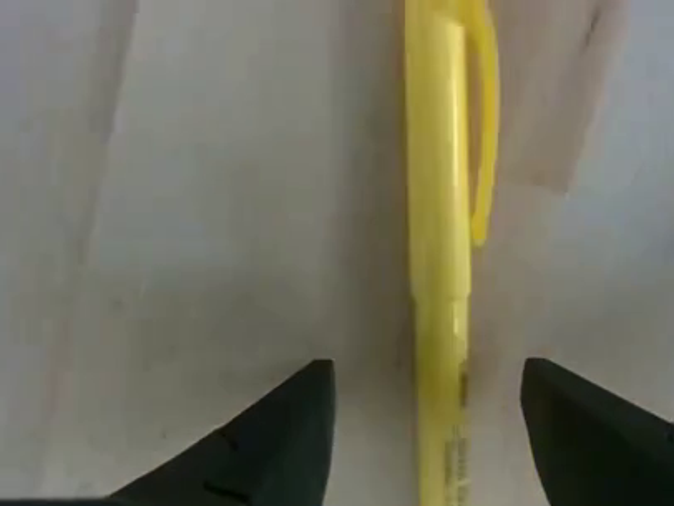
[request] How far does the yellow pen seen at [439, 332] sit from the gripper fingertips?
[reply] 1.3 cm away.
